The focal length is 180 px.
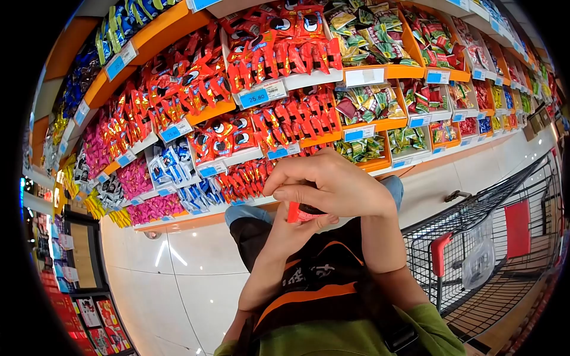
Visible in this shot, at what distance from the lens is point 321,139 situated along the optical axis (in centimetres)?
46.2

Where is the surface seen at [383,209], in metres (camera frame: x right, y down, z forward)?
(0.092, 0.035, 0.182)

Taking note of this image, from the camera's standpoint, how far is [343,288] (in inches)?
9.42

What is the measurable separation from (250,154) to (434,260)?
0.525 meters

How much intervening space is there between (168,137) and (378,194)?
440mm

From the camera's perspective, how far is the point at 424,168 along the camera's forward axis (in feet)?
3.905

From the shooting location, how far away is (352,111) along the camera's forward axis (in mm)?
458

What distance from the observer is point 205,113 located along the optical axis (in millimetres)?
331

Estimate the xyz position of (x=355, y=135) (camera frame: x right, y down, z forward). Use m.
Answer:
(0.157, -0.115, 0.481)

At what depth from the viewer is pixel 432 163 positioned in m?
1.183

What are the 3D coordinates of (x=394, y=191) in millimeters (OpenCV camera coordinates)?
(335, 51, 574)

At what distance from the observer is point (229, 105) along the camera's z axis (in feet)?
1.060

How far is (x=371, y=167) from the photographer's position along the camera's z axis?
0.671 m

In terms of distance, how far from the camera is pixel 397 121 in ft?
1.502

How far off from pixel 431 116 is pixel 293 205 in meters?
0.523

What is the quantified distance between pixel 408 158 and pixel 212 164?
70.5 centimetres

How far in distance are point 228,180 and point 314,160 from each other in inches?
20.15

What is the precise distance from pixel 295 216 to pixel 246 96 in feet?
0.804
